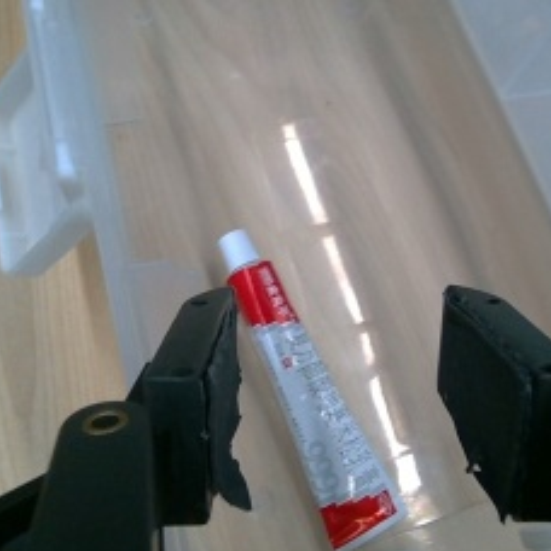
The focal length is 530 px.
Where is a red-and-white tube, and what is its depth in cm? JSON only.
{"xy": [363, 508], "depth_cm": 20.1}
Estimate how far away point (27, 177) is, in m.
0.176
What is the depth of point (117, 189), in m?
0.241
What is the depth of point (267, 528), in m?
0.204
